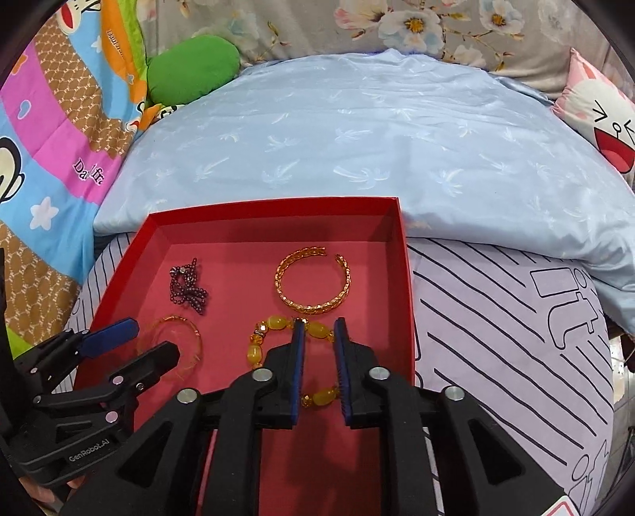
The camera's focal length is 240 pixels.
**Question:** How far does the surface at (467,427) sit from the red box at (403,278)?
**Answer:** approximately 96 mm

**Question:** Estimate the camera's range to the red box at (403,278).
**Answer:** approximately 136 mm

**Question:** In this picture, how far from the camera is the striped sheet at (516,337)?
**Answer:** approximately 135 mm

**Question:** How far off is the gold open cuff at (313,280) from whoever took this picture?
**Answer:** approximately 191 mm

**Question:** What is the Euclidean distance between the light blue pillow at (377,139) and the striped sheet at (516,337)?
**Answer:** approximately 243 mm

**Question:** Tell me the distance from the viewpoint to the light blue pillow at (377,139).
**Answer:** approximately 247 mm

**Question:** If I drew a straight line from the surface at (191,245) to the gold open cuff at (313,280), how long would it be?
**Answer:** approximately 140 mm

